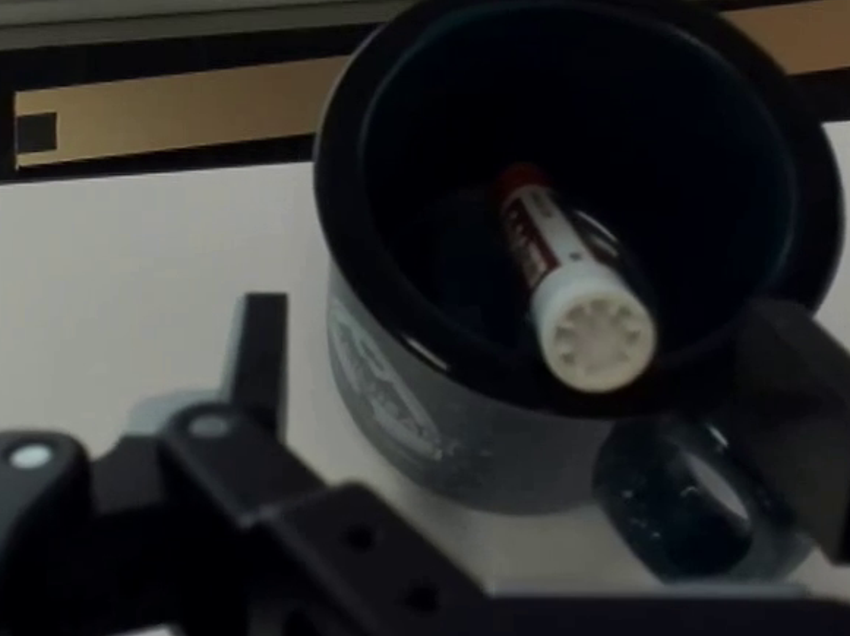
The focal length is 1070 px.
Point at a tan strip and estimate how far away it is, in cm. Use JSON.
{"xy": [126, 117], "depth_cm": 122.3}
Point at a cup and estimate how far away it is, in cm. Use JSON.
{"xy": [575, 73], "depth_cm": 25.0}
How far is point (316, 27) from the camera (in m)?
1.323
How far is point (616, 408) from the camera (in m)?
0.191
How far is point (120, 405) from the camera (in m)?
0.281
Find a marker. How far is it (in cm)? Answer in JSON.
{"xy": [594, 326], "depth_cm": 18.2}
